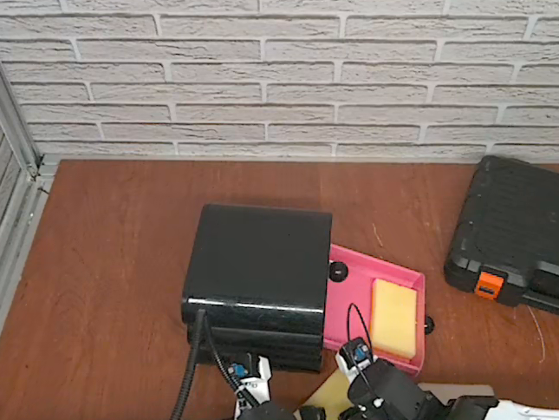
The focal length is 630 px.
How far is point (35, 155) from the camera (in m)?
1.25
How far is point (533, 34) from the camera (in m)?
1.07
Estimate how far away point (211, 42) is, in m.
1.08
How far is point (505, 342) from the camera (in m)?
0.99
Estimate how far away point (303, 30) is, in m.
1.06
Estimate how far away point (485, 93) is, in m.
1.16
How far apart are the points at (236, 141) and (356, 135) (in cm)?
23.8
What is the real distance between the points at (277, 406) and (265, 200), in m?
0.55
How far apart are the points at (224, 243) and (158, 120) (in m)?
0.43
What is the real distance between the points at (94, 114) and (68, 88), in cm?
6.7
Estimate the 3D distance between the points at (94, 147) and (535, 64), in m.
0.85
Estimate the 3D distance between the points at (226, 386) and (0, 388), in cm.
40.0
